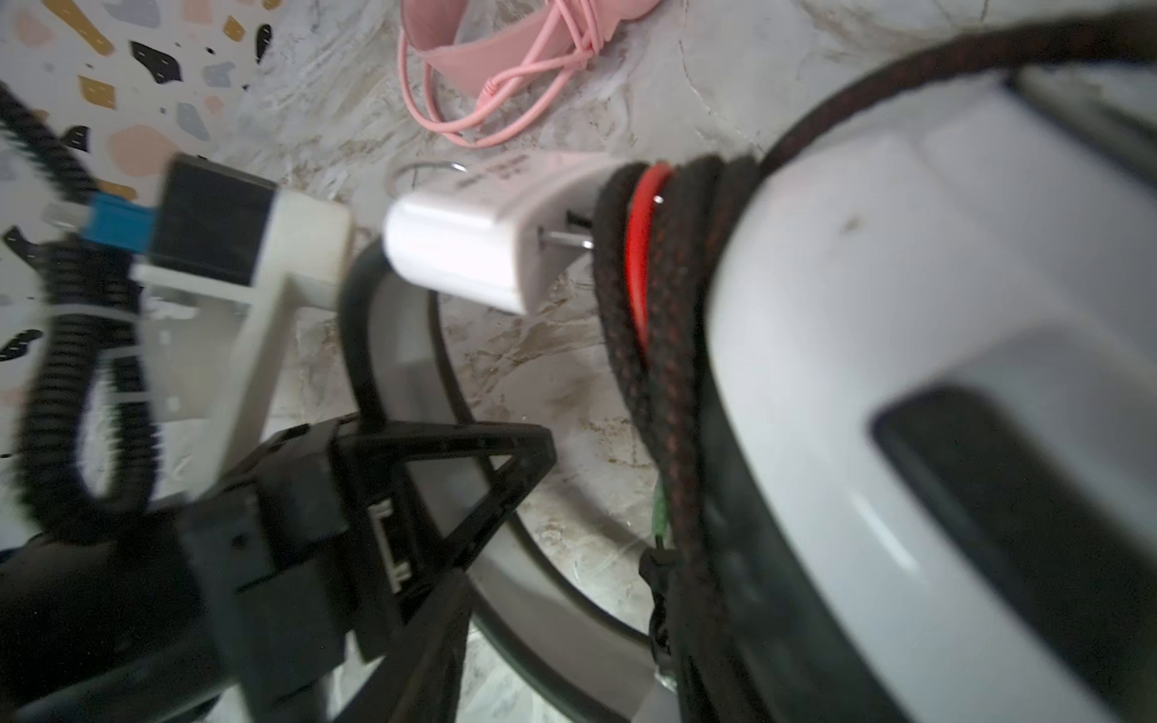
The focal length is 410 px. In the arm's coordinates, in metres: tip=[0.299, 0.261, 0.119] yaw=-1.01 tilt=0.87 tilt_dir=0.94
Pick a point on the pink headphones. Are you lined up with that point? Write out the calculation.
Pink headphones: pixel (492, 66)
Where the gripper would land if lowered straight down: (655, 546)
Error right in the picture ~ -0.071 m
Error up in the picture ~ 0.254 m
Picture right, in the arm's axes = (cos(yaw), sin(yaw)) = (cos(-1.01), sin(-1.01)) = (0.532, -0.847)
Picture up, in the arm's axes = (-sin(yaw), cos(yaw)) = (0.847, 0.532)
Move = error right * picture right + error up * picture up = -0.071 * (0.532, -0.847) + 0.254 * (0.847, 0.532) = (0.177, 0.195) m
Goal = tip + move = (0.299, 0.261) + (0.177, 0.195) = (0.476, 0.456) m
Length of the move = sqrt(0.177**2 + 0.195**2) = 0.263 m
Lined up (within 0.02 m)? 0.263 >= 0.02, so no
